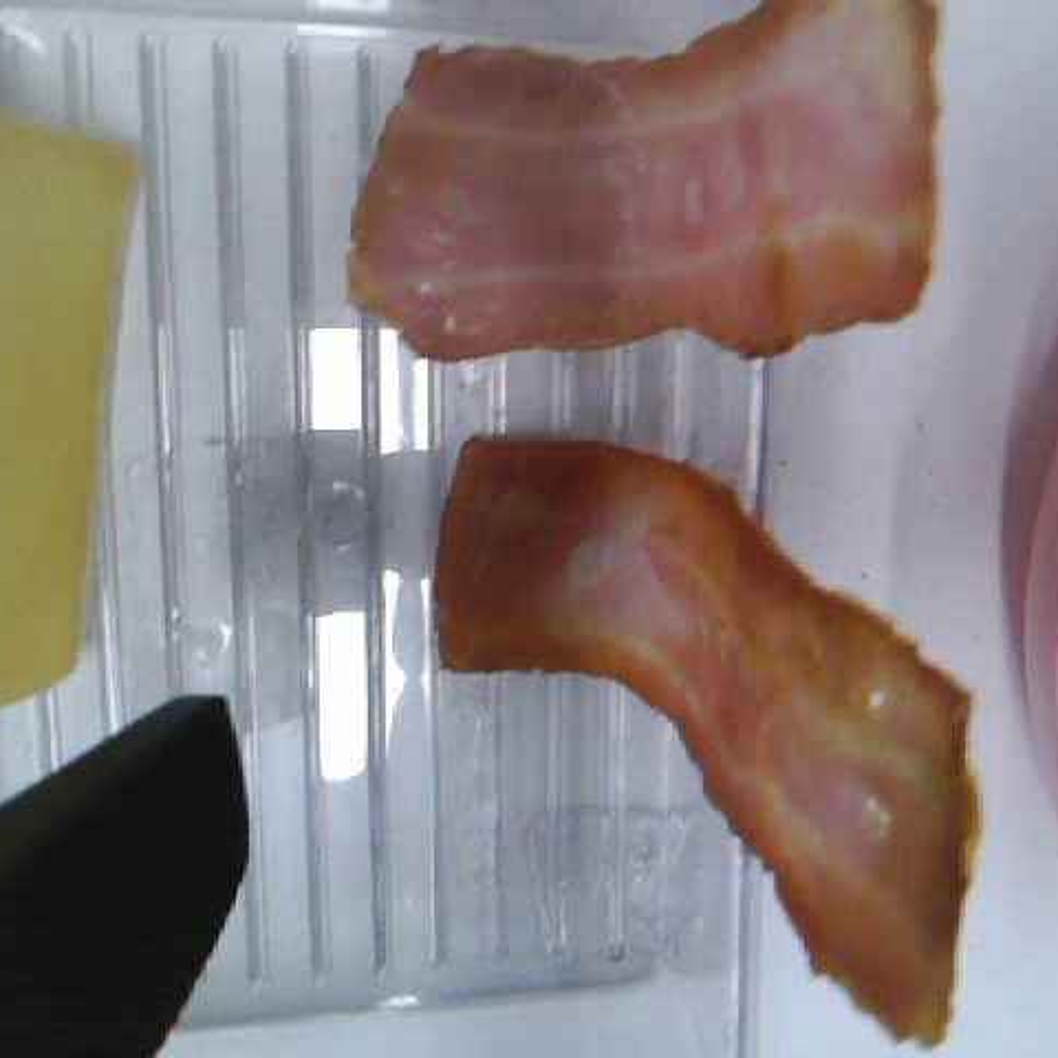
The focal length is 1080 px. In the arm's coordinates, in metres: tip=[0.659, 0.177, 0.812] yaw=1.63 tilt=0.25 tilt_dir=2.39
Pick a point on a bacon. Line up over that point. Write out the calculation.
Bacon: pixel (708, 706)
Where the gripper would land: (604, 592)
Gap right in the image ~ 0.012 m
Gap up in the image ~ -0.011 m
Image right, in the arm's axes = (cos(yaw), sin(yaw)) = (cos(1.63), sin(1.63)) = (-0.059, 0.998)
Image up, in the arm's axes = (-sin(yaw), cos(yaw)) = (-0.998, -0.059)
Move = gap right * image right + gap up * image up = 0.012 * (-0.059, 0.998) + (-0.011) * (-0.998, -0.059) = (0.010, 0.013) m
Target = tip + move = (0.659, 0.177) + (0.010, 0.013) = (0.669, 0.190) m
Length of the move = sqrt(0.010**2 + 0.013**2) = 0.016 m
Lined up before moving (within 0.02 m)? 0.016 < 0.02, so yes
